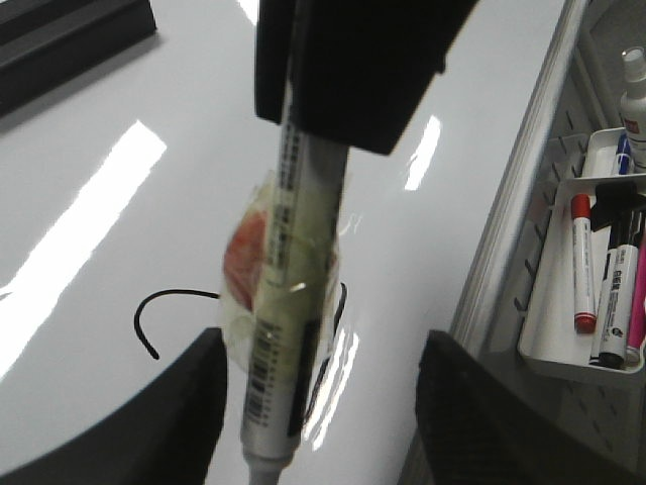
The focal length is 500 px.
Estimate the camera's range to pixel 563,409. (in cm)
Approximately 46.2 cm.

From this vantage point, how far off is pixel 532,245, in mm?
Approximately 453 mm.

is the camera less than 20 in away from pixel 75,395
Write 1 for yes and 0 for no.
1

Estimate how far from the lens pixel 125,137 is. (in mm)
Approximately 277 mm.

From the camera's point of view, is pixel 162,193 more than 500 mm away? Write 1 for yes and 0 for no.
0

